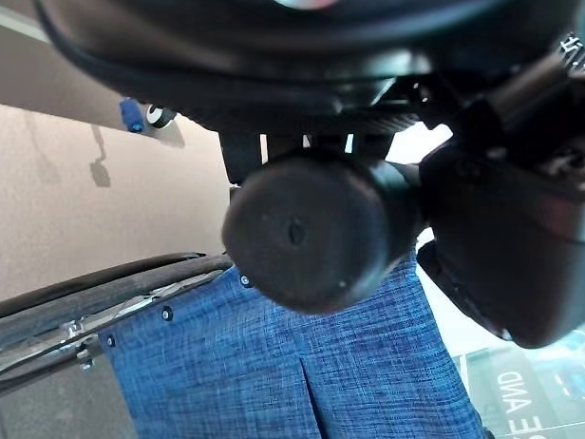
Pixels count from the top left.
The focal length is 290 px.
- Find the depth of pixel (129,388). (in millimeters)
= 284
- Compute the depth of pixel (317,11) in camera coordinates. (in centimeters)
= 4.3
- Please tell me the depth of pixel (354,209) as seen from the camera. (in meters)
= 0.061
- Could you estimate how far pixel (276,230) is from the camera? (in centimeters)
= 7.0
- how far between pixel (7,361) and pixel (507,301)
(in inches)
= 11.7
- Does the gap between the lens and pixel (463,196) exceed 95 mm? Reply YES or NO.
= NO
